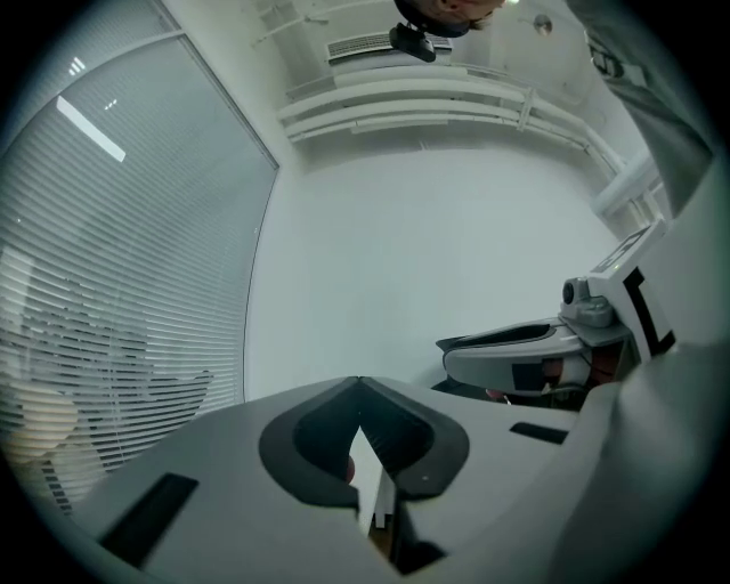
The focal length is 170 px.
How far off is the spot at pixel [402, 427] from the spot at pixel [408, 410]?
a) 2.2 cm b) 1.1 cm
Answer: b
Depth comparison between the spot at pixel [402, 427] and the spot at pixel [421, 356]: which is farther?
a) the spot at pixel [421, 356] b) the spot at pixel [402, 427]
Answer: a
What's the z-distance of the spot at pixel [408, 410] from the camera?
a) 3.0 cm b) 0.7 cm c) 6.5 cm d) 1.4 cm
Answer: c
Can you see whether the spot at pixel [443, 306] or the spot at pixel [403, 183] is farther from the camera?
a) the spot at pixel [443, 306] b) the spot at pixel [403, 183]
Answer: b
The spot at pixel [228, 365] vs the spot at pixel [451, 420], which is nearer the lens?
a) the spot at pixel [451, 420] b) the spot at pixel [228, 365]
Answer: a
